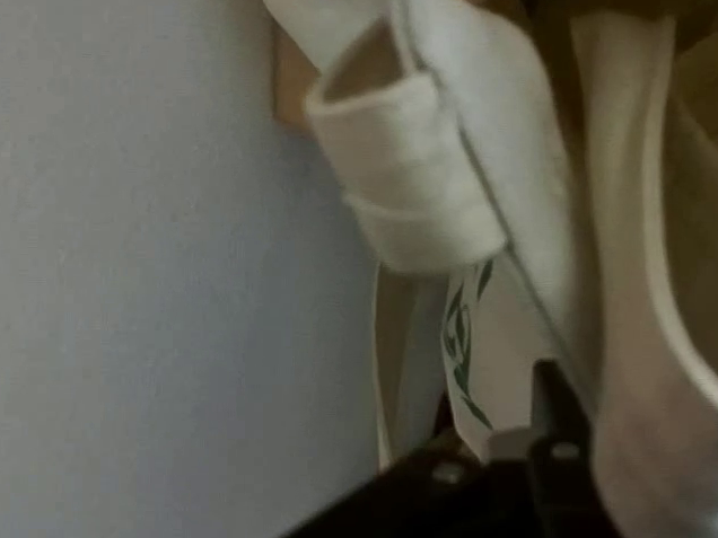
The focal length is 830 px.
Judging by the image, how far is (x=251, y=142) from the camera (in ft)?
2.60

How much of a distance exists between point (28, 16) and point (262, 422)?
0.53 metres

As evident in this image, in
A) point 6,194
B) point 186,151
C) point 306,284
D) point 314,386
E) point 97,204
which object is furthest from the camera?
point 314,386

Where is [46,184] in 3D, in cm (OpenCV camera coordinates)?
(-21.8, -5.8, 60.9)

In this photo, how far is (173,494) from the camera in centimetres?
85.3

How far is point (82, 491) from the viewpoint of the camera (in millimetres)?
735

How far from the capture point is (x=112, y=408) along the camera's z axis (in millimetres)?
735

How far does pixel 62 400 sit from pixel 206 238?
19.1 cm

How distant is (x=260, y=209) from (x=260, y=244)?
0.124ft

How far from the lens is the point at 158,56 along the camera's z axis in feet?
2.18

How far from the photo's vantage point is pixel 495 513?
11.8cm

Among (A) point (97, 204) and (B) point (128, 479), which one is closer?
(A) point (97, 204)

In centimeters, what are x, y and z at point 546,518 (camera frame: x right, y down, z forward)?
(2.4, 3.2, 10.2)

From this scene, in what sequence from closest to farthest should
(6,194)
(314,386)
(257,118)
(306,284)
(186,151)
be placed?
1. (6,194)
2. (186,151)
3. (257,118)
4. (306,284)
5. (314,386)

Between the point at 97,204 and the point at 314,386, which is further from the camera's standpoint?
the point at 314,386

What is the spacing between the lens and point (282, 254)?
0.89m

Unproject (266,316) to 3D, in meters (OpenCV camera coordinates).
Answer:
(-0.098, 0.052, 0.903)

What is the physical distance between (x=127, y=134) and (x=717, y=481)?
0.62 meters

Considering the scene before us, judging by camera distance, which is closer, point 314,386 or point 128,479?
point 128,479

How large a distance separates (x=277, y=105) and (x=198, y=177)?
11.2cm

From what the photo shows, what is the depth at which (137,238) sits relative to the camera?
2.304 ft

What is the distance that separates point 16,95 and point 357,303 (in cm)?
58.2

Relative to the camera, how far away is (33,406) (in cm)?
65.7
